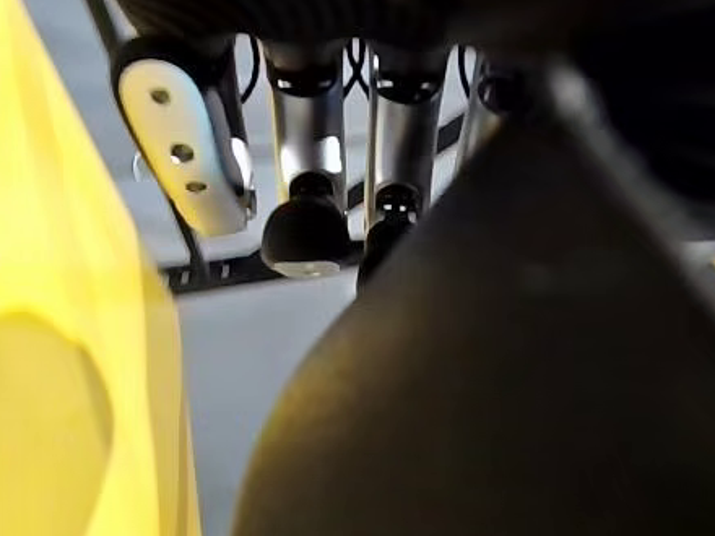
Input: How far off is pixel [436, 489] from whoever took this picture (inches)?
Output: 2.3in
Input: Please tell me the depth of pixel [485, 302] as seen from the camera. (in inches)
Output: 2.5in
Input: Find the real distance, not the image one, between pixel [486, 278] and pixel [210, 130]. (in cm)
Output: 6.8cm
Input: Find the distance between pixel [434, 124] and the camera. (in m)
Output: 0.127m
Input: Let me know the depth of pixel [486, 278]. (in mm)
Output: 65mm
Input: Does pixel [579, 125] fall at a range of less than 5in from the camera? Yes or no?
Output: Yes
